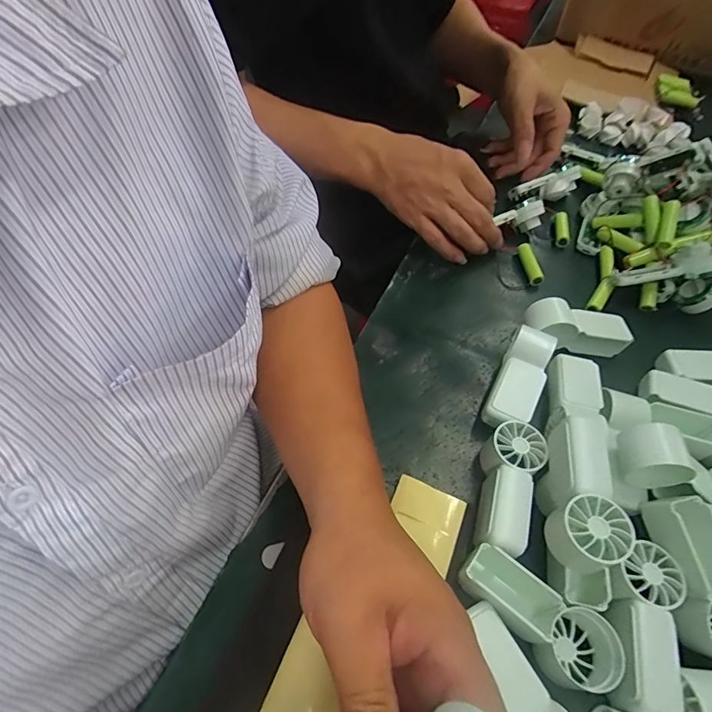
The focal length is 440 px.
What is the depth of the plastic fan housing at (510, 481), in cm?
30.8
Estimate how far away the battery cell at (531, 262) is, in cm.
47.8
